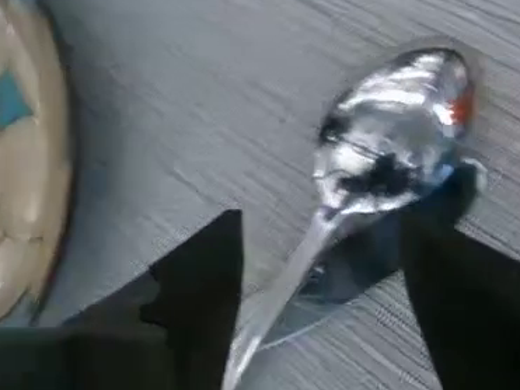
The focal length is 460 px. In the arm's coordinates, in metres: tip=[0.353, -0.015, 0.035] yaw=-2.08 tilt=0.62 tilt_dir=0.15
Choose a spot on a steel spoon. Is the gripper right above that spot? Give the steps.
Steel spoon: at (400, 140)
Where the gripper would land: (365, 226)
Gap right in the image ≈ 0.011 m
Gap up in the image ≈ 0.027 m
Image right, in the arm's axes = (cos(yaw), sin(yaw)) = (cos(-2.08), sin(-2.08)) = (-0.487, -0.873)
Image up, in the arm's axes = (-sin(yaw), cos(yaw)) = (0.873, -0.487)
Move = gap right × image right + gap up × image up = 0.011 × (-0.487, -0.873) + 0.027 × (0.873, -0.487) = (0.018, -0.023) m
Target = tip + move = (0.353, -0.015) + (0.018, -0.023) = (0.371, -0.038) m
Length of the move = √(0.018² + (-0.023)²) = 0.029 m
Lined up (within 0.02 m)? 0.029 ≥ 0.02, so no
